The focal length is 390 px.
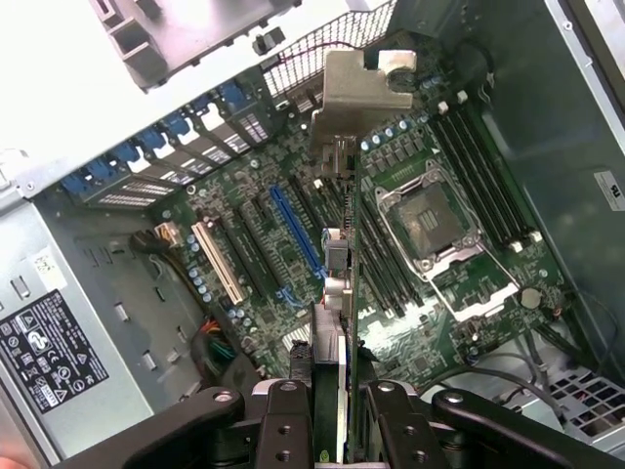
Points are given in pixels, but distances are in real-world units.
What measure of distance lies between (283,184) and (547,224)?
25.0 cm

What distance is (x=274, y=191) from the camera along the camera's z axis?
36.5 centimetres

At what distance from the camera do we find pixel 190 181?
36.9 cm

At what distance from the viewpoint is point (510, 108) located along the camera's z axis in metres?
0.321

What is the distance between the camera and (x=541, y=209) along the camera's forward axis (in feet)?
1.157

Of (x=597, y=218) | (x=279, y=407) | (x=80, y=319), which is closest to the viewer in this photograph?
(x=279, y=407)

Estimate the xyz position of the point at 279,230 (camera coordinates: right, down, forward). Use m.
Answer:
(-0.031, -0.009, 0.376)

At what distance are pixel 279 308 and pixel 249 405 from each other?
27.6cm

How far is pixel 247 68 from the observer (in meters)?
0.224

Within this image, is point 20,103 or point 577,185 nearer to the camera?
point 577,185

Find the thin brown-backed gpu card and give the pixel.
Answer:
(338, 269)

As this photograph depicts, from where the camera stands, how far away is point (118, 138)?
0.226 meters

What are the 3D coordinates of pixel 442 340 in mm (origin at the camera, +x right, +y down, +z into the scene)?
(129, 100, 376)

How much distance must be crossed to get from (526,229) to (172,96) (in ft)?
1.064

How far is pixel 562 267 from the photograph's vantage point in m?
0.367

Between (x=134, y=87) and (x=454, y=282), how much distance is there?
1.246 ft

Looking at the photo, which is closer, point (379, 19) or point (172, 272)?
point (379, 19)

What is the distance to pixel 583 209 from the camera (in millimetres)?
297
